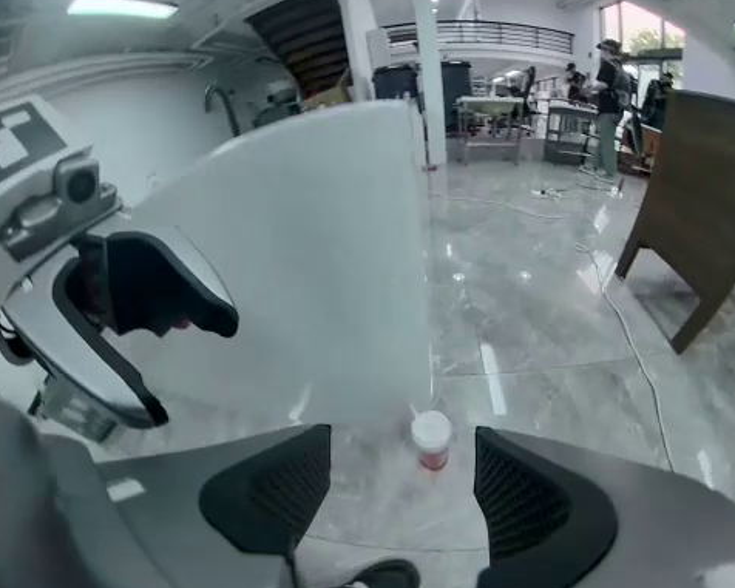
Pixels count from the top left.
| the surface at [391, 144] depth (from camera) | 17.9 cm |
| more distant: the surface at [507, 119] or the surface at [295, 260] | the surface at [507, 119] |
| d(the surface at [465, 209], the surface at [391, 144]) | 140.4 cm |
| the surface at [465, 104] camera distance | 215.6 cm |
| front-most of the surface at [535, 423], the surface at [539, 329] | the surface at [535, 423] |
| the surface at [465, 209] z distance from camera | 137.5 cm |
| the surface at [295, 260] distance from the surface at [539, 329] | 69.0 cm |
